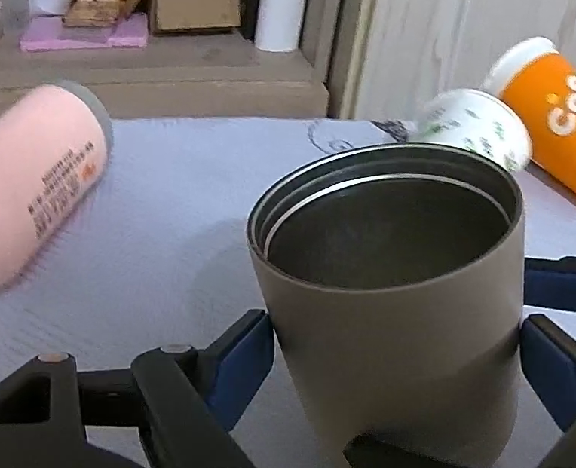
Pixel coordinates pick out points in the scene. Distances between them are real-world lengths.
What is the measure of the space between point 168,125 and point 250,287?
0.156 meters

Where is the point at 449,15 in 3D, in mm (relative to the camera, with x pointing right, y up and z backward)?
(186, 260, -611)

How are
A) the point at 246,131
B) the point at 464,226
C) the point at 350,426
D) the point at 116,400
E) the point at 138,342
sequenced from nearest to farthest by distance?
the point at 116,400
the point at 350,426
the point at 464,226
the point at 138,342
the point at 246,131

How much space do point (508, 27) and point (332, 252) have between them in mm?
597

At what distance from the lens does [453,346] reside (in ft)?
0.391

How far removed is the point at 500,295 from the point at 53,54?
2.239 ft

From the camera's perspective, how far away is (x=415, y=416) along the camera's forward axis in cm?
12.9

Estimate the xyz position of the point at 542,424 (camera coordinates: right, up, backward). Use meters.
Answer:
(0.105, -0.084, -0.214)

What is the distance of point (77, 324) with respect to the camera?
236 millimetres

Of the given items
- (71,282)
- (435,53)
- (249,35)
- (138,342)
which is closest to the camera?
(138,342)

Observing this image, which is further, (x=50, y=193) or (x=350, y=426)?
(x=50, y=193)

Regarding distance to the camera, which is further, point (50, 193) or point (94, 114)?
point (94, 114)

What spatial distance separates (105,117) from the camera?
289 millimetres

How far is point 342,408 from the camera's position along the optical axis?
13.6 cm

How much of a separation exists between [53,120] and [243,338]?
0.185 metres

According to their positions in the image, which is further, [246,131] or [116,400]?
[246,131]

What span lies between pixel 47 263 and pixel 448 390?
0.209 meters

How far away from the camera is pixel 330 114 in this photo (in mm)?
713

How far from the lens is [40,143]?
248 millimetres

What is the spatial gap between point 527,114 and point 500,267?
0.297 meters

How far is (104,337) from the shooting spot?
0.233m

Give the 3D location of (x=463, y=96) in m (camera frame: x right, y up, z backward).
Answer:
(0.107, 0.085, -0.328)

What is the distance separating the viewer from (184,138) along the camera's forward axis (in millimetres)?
362
